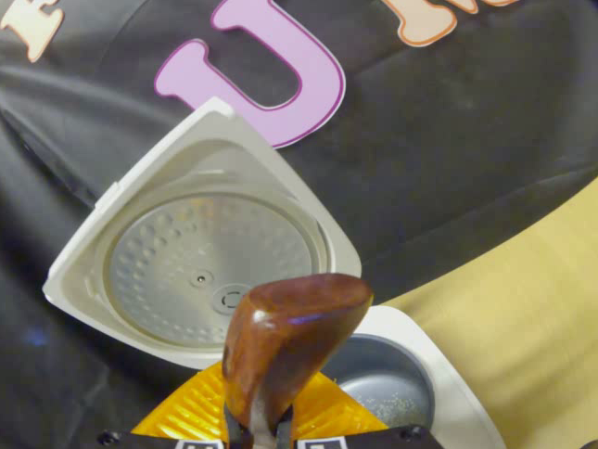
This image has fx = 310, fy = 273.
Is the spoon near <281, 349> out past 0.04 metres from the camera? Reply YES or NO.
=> YES
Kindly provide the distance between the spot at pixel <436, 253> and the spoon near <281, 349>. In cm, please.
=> approximately 57 centimetres
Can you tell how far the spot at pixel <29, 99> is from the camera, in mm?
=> approximately 401 millimetres
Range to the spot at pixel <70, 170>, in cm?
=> approximately 50 centimetres
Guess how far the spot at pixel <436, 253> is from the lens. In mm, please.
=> approximately 558 millimetres
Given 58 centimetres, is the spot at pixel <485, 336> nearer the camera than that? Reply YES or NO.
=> YES
